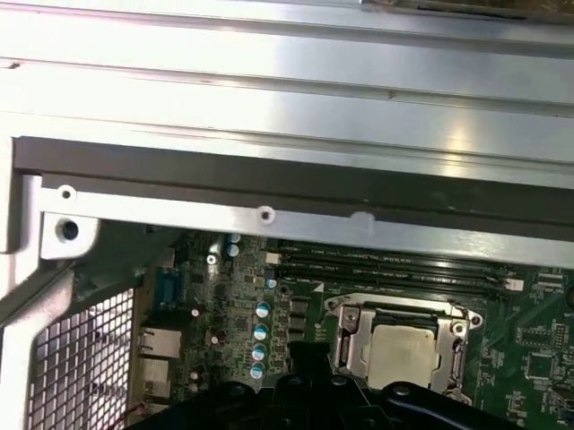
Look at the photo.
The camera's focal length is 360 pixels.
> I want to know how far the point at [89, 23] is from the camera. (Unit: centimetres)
The camera is 25.8 cm from the point at [89, 23].
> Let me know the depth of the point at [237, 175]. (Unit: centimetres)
Around 8.4 cm.
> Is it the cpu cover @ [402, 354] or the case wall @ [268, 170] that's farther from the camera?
The cpu cover is the more distant one.
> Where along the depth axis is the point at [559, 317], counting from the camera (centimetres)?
Maybe 22.8 cm.
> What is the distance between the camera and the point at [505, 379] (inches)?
It's roughly 9.1 in from the lens.
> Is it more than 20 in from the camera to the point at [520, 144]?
No
